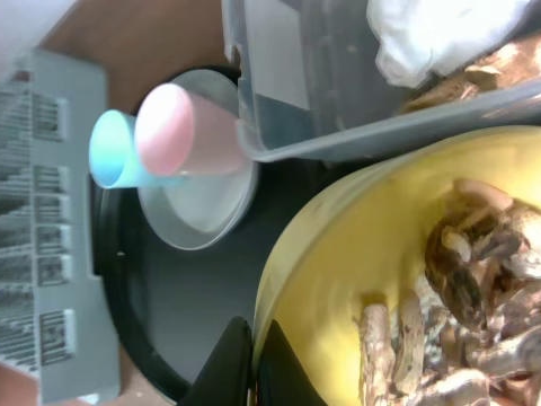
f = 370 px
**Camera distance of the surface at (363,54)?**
About 28.6cm.

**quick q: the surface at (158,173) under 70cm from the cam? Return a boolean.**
true

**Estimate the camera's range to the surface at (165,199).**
Roughly 42.9cm.

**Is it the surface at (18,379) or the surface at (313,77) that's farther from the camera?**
Farther: the surface at (18,379)

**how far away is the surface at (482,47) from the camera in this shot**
Somewhere near 21.7cm.

